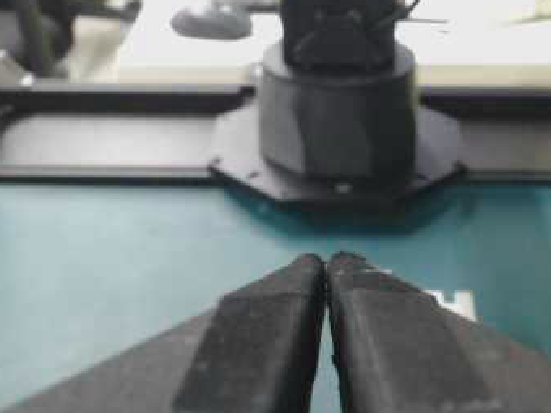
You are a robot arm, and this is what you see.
Guess how far the spot at 75,99 is from the lens. 0.897 meters
Work out whether the spot at 307,17 or the spot at 28,110 is the more distant one. The spot at 28,110
Tell me which of the spot at 232,55 and the spot at 331,65 is more distant from the lens. The spot at 232,55
Is it the case that the spot at 298,211 lies farther from the camera than the spot at 511,101? No
